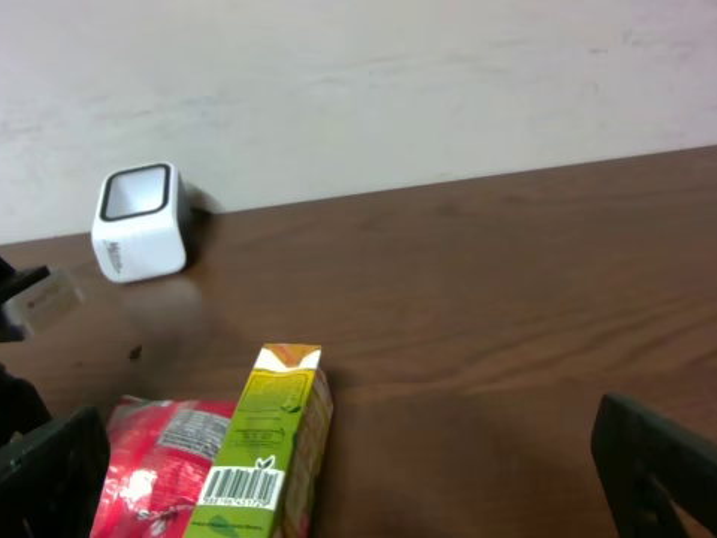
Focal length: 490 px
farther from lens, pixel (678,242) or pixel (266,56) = pixel (266,56)
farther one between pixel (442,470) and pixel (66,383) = pixel (66,383)
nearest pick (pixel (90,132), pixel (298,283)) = pixel (298,283)
